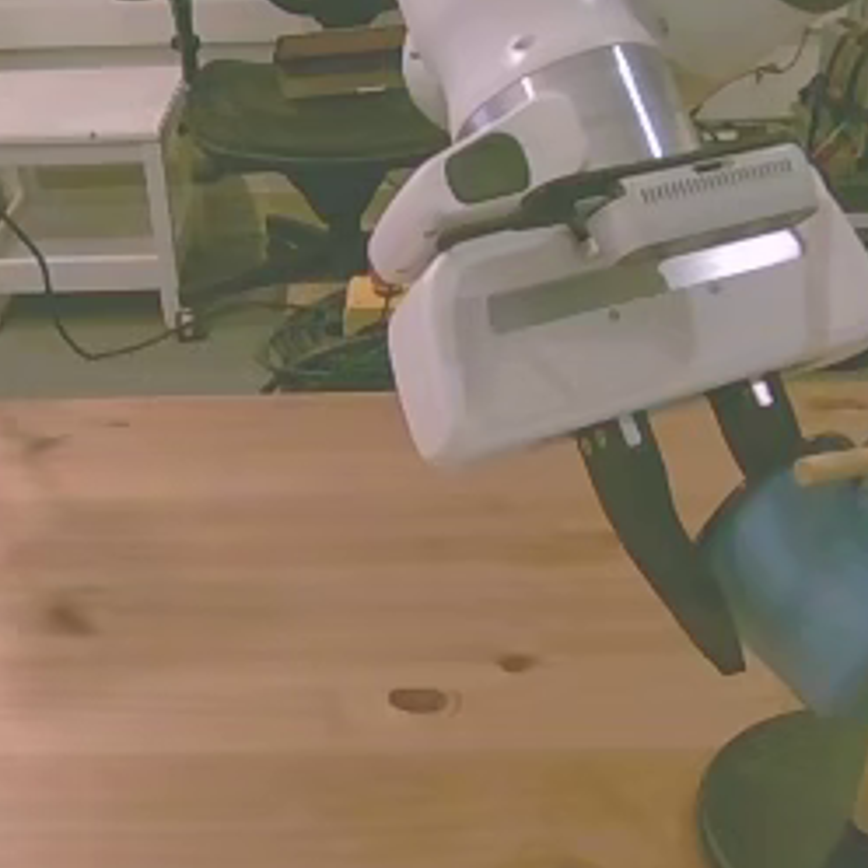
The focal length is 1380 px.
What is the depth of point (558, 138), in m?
0.492
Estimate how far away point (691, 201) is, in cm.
52.5
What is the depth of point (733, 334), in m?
0.515
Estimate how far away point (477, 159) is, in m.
0.488
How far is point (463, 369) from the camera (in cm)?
48.0
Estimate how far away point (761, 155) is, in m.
0.558
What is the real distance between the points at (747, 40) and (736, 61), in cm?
1.4
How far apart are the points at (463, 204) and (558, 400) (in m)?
0.076
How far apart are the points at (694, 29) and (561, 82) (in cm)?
9.1
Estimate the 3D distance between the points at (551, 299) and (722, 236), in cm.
8.0
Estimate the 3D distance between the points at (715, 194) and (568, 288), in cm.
7.6
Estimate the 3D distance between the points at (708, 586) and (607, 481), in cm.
5.2
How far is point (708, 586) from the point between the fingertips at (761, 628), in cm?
3.1
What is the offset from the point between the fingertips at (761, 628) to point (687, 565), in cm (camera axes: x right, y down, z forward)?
-3.0, -2.4, -1.4
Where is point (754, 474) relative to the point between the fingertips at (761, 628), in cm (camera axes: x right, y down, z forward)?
0.1, -5.7, 1.1
